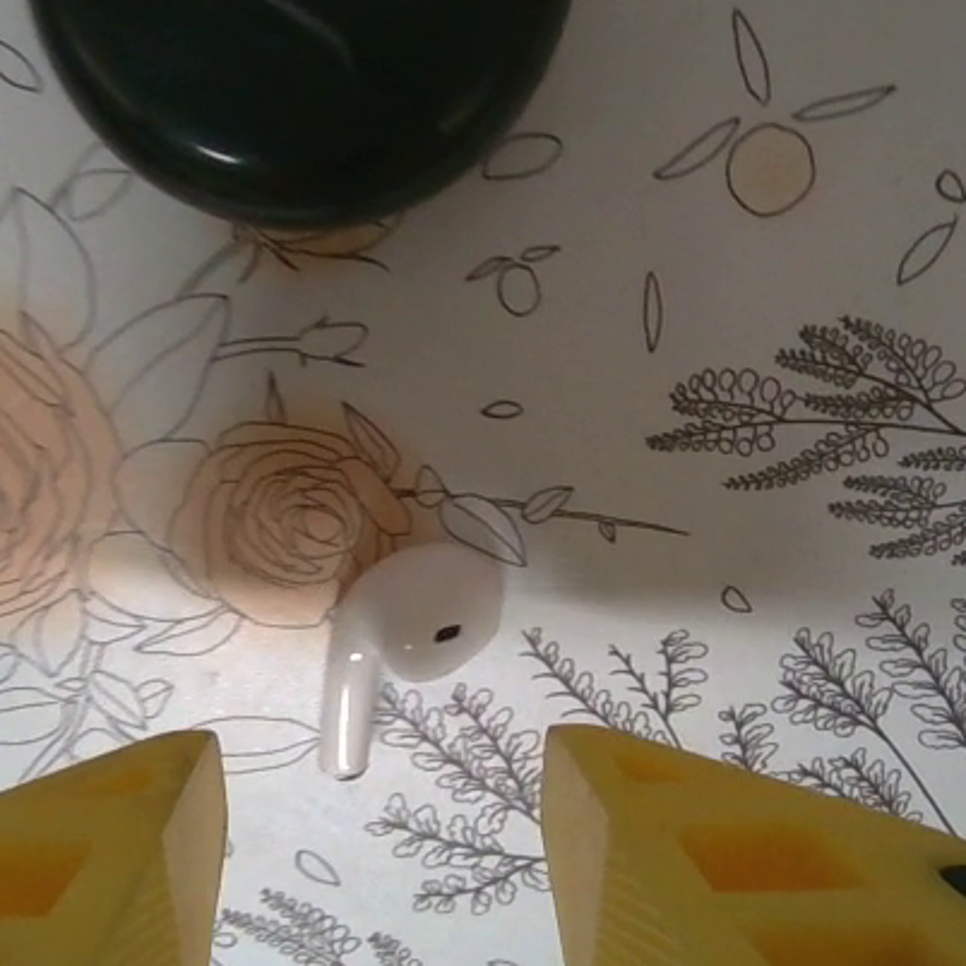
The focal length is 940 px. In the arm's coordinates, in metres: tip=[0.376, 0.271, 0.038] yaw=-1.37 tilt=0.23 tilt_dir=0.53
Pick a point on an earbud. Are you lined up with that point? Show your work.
Earbud: pixel (421, 611)
Going straight down, the gripper lands at: (394, 669)
Error right in the image ≈ 0.003 m
Error up in the image ≈ 0.008 m
Image right, in the arm's axes = (cos(yaw), sin(yaw)) = (cos(-1.37), sin(-1.37)) = (0.199, -0.980)
Image up, in the arm's axes = (-sin(yaw), cos(yaw)) = (0.980, 0.199)
Move = error right × image right + error up × image up = 0.003 × (0.199, -0.980) + 0.008 × (0.980, 0.199) = (0.008, -0.001) m
Goal = tip + move = (0.376, 0.271) + (0.008, -0.001) = (0.384, 0.270) m
Length of the move = √(0.008² + (-0.001)²) = 0.008 m
Lined up (within 0.02 m)? 0.008 < 0.02, so yes
